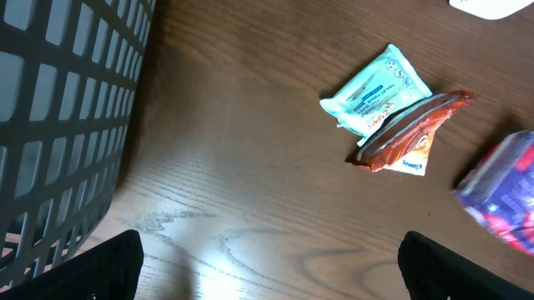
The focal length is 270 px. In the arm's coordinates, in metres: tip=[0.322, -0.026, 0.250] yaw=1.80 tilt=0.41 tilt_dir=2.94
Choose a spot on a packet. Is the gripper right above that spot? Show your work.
Packet: pixel (386, 87)
Spot straight below the gripper: (232, 159)
Error right in the picture ≈ 0.189 m
Error up in the picture ≈ 0.092 m
Picture right, in the arm's axes = (cos(yaw), sin(yaw)) = (cos(1.80), sin(1.80)) = (-0.227, 0.974)
Picture up, in the arm's axes = (-sin(yaw), cos(yaw)) = (-0.974, -0.227)
Move = error right × picture right + error up × picture up = 0.189 × (-0.227, 0.974) + 0.092 × (-0.974, -0.227) = (-0.133, 0.163) m
New position = tip + move = (0.322, -0.026) + (-0.133, 0.163) = (0.189, 0.137) m
Length of the move = √((-0.133)² + 0.163²) = 0.210 m
Lined up (within 0.02 m)? 0.210 ≥ 0.02, so no
